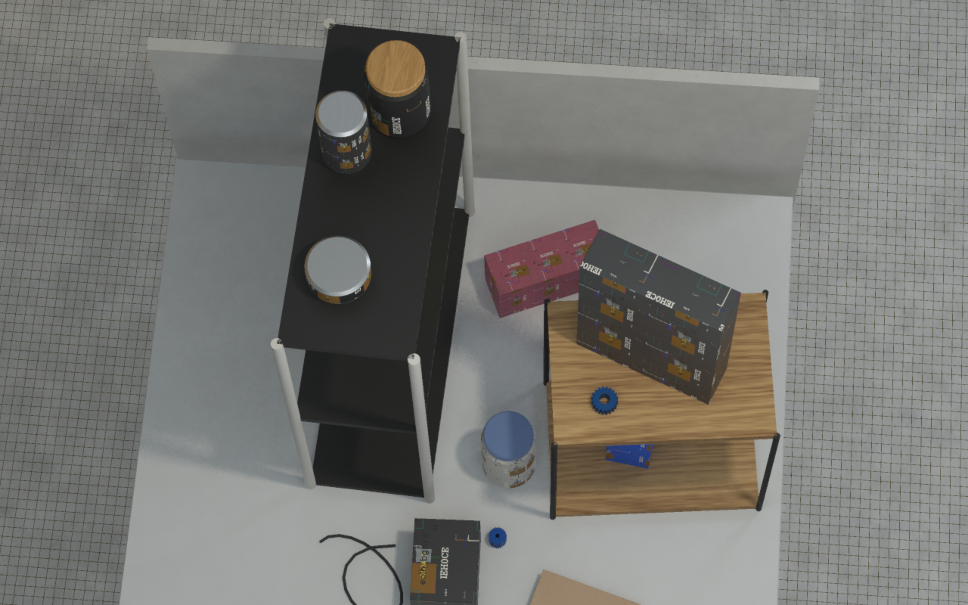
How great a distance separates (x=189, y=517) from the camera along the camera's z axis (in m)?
4.088

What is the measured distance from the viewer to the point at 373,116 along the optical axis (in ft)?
11.918

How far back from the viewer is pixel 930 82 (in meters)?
5.199

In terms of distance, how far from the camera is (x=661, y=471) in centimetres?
408.9

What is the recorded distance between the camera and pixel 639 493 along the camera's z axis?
407.7 centimetres

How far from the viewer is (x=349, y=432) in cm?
412.2

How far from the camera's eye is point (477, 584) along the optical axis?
3.985m

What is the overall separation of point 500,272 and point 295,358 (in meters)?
0.340

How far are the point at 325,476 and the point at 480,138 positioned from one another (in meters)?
0.577

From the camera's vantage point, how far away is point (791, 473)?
16.137 feet

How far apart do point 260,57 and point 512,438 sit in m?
0.667

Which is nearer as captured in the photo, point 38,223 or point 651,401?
point 651,401

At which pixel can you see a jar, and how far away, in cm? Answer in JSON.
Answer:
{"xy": [508, 449], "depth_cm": 397.7}

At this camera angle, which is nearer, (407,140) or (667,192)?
(407,140)

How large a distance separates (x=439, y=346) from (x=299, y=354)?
0.701 feet

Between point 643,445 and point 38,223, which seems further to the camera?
point 38,223

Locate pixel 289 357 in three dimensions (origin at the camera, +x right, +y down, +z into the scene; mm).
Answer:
(-295, 83, 4179)

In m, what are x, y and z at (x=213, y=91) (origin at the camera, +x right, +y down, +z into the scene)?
(-0.407, -0.317, 4.157)
